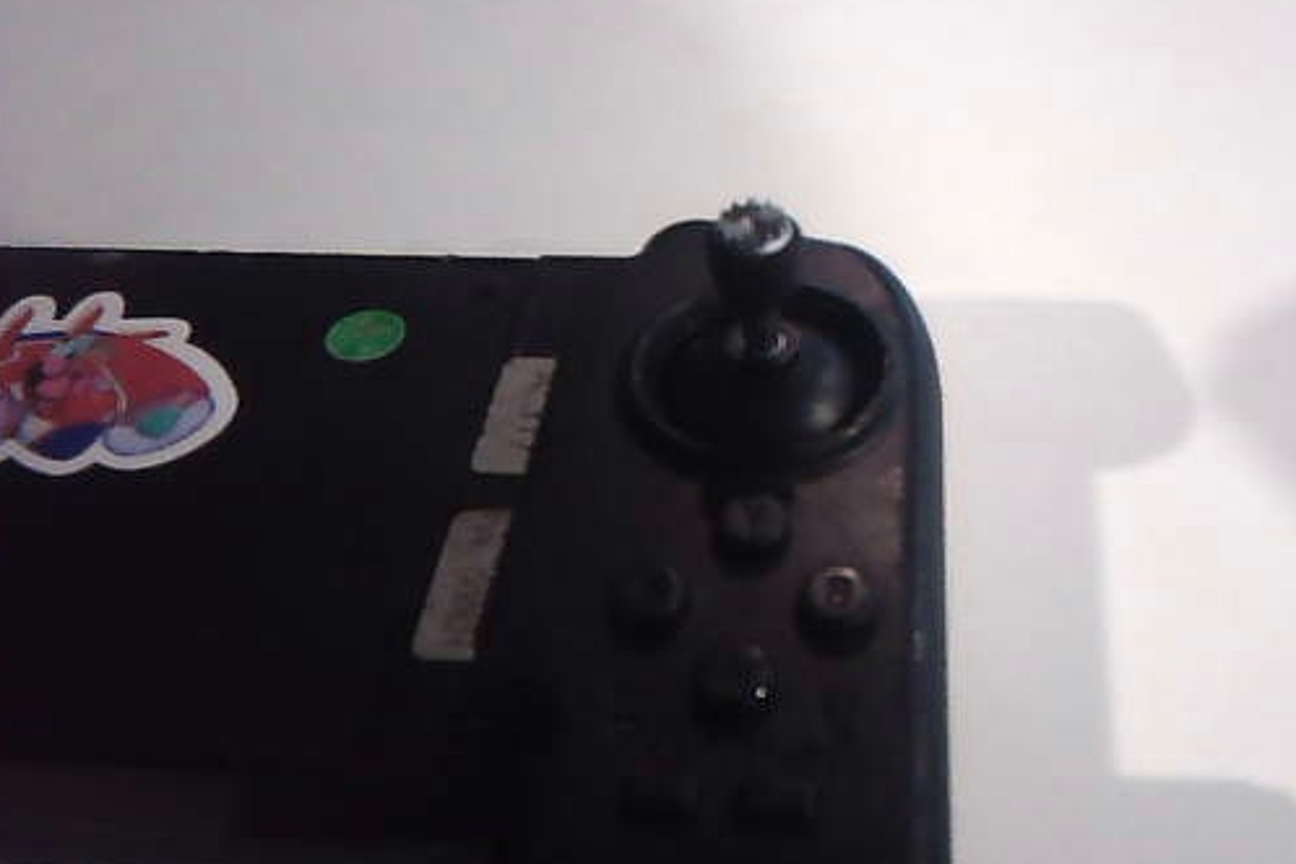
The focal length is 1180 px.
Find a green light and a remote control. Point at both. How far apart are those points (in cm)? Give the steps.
Green light: pixel (370, 334), depth ≈ 15.2 cm
Remote control: pixel (537, 560), depth ≈ 11.5 cm
Gap across the image ≈ 4.0 cm
Depth gap = 15.2 − 11.5 = 3.7 cm
Distance = √(gap across the image² + depth gap²) = √(4.0² + 3.7²) = 5.4 cm
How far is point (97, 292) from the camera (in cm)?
15.9
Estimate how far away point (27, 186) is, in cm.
21.6
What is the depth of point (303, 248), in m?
0.20
